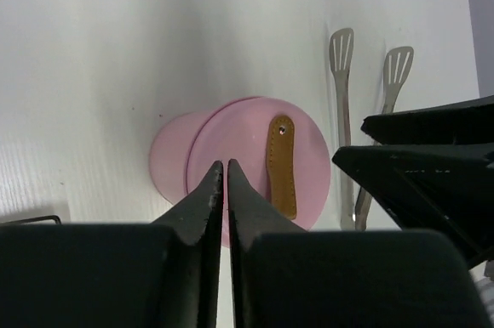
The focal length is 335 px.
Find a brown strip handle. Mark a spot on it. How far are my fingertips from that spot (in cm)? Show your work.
Where the fingertips would meet: at (222, 166), depth ≈ 14.9 cm
Brown strip handle: at (281, 166), depth ≈ 21.9 cm
Ahead = object depth − fingertip depth = 21.9 − 14.9 = 7.0 cm
Right of the fingertips ≈ 3.8 cm
Down from the fingertips ≈ 0.9 cm
Distance = √(ahead² + right² + down²) = √(7.0² + 3.8² + 0.9²) = 8.0 cm
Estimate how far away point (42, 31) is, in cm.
31.1
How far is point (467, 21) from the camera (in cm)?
57.0
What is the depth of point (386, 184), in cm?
17.7
